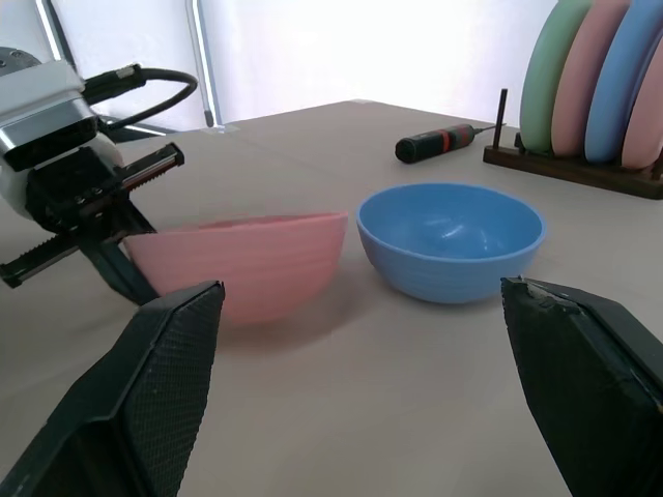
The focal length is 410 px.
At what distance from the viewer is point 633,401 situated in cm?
5.8

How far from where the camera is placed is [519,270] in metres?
0.25

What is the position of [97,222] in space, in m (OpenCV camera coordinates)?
(-0.132, -0.015, 0.236)

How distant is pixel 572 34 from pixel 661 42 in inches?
3.53

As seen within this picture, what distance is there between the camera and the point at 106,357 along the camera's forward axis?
6.5cm

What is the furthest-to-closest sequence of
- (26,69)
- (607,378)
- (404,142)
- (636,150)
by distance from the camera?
(404,142) > (636,150) > (26,69) > (607,378)

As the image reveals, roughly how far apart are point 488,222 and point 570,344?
0.907 ft

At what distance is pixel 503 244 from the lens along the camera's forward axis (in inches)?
12.33

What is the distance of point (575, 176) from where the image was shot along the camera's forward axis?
481 millimetres

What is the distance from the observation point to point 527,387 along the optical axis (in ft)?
0.29

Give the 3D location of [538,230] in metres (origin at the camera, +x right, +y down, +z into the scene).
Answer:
(0.141, -0.012, 0.269)

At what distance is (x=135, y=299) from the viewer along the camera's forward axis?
235 mm

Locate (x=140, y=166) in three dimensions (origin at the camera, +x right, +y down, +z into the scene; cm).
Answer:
(-11.0, -4.9, 24.1)

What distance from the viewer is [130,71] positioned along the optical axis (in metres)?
0.22

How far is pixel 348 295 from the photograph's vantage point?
29.5 cm

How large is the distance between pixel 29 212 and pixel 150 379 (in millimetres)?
205

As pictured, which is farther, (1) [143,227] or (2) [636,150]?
(2) [636,150]

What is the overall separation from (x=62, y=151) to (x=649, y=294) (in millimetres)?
383

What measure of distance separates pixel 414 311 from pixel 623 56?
346mm

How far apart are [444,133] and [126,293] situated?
18.91 inches

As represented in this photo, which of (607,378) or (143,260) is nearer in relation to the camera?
(607,378)

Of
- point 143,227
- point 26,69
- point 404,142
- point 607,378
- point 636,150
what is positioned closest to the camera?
point 607,378

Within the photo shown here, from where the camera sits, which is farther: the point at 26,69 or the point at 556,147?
the point at 556,147
